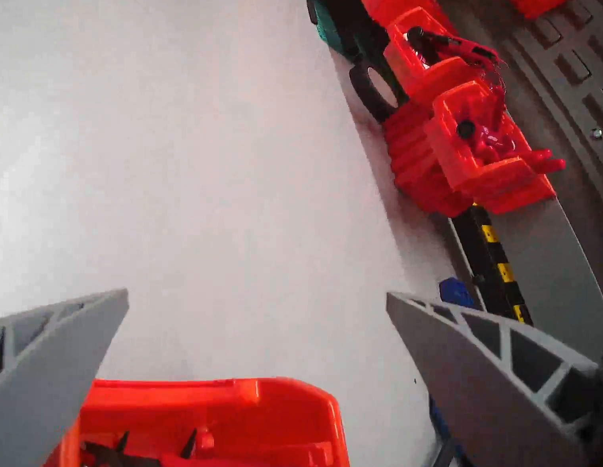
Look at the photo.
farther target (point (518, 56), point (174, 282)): Point (518, 56).
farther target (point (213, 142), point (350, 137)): Point (350, 137).
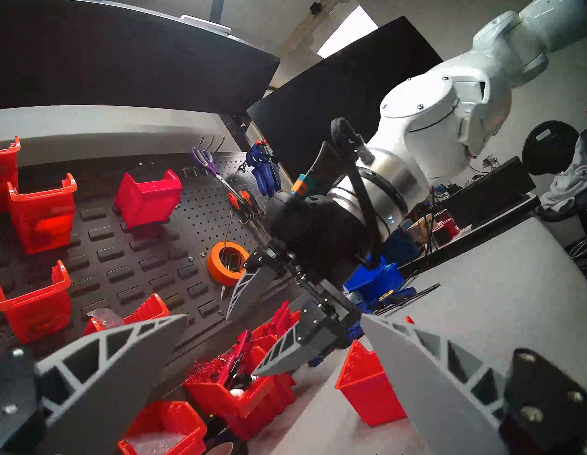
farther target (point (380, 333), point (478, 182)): Point (478, 182).
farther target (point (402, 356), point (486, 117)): Point (486, 117).
